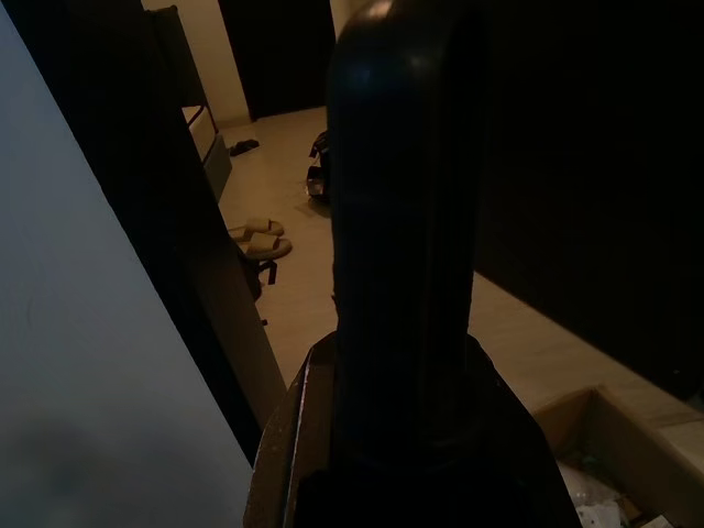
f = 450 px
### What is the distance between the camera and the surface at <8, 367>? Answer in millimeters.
480 millimeters.

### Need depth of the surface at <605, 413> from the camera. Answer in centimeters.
81.7 centimeters.

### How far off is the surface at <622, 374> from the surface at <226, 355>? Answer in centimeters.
99.5 centimeters.

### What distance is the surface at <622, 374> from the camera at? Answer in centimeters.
107.0 centimeters.

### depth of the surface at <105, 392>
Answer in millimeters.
515 millimeters.

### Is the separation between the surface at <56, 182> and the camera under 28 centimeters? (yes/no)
No.

